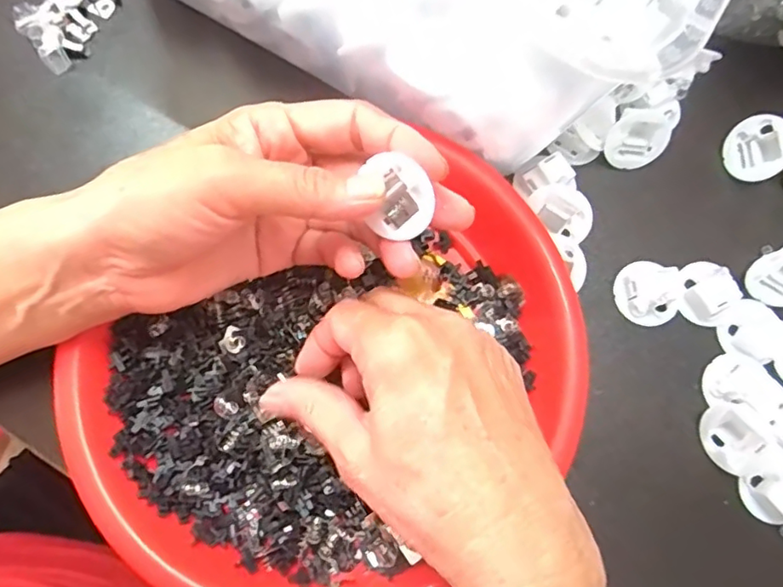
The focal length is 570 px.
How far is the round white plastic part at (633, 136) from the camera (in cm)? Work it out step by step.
Opposite edges: (605, 139), (669, 139)
Physical size ≈ 3.4 cm
Apparent size = 669 - 605 = 64 px
Distance = focal length × physical size / apparent size = 570 × 3.4 / 64 = 30.3 cm
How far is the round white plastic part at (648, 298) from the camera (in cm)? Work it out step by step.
Opposite edges: (612, 288), (683, 288)
Physical size ≈ 3.5 cm
Apparent size = 683 - 612 = 71 px
Distance = focal length × physical size / apparent size = 570 × 3.5 / 71 = 28.1 cm
